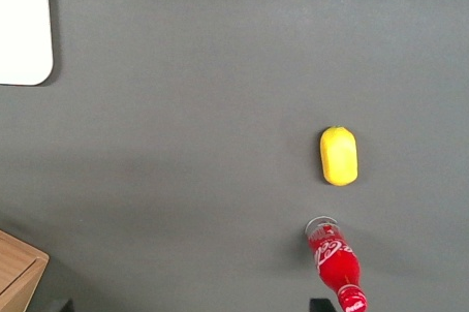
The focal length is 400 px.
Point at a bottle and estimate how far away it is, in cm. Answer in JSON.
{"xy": [337, 264], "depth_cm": 47.6}
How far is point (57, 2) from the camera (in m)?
0.53
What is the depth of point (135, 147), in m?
0.58
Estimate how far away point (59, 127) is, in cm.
58.0
